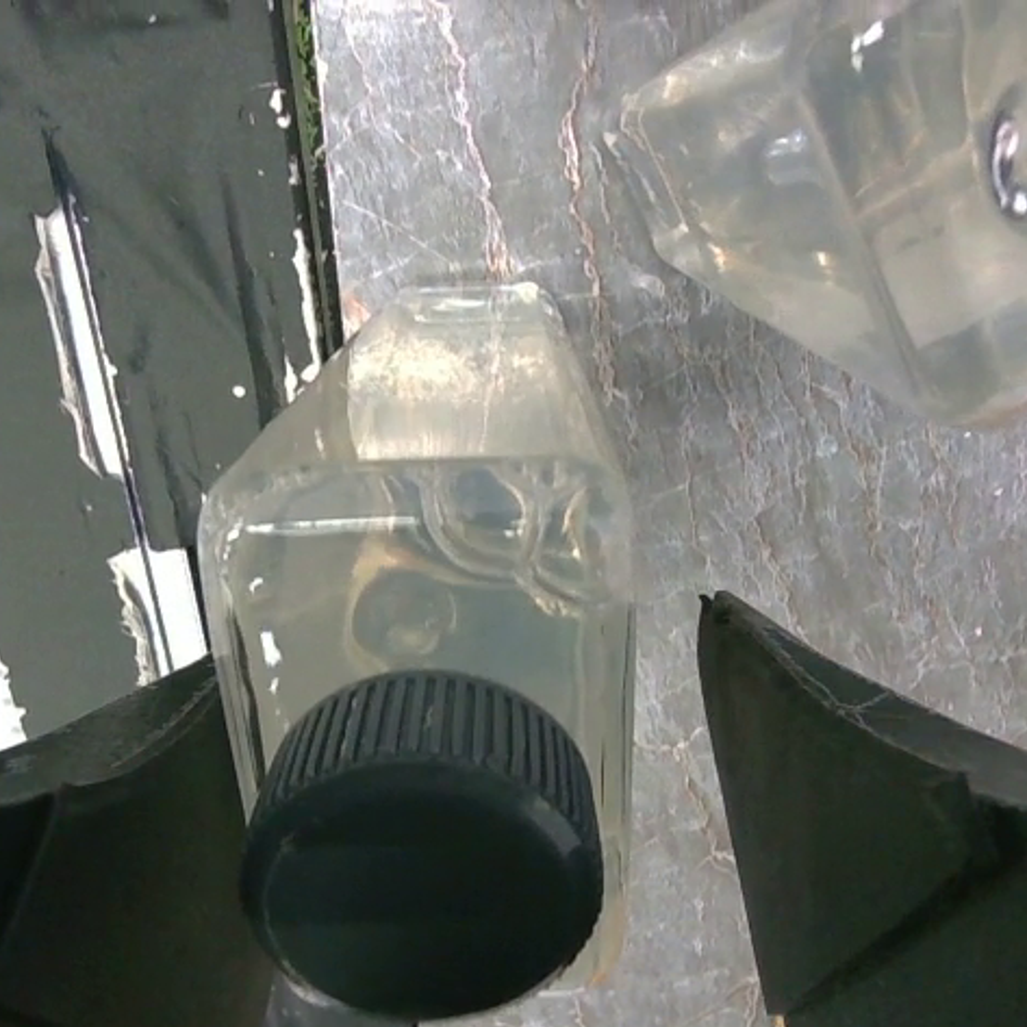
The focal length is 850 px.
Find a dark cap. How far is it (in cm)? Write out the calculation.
Position in the image: (426, 717)
Endpoints: (246, 846), (600, 846)
Apparent size = 600 - 246 = 354 px
True size ~ 3.2 cm
Depth = focal length * true size / apparent size = 850 * 3.2 / 354 = 7.7 cm
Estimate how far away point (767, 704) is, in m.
0.11
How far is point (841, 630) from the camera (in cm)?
27.4
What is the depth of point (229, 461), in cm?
24.7
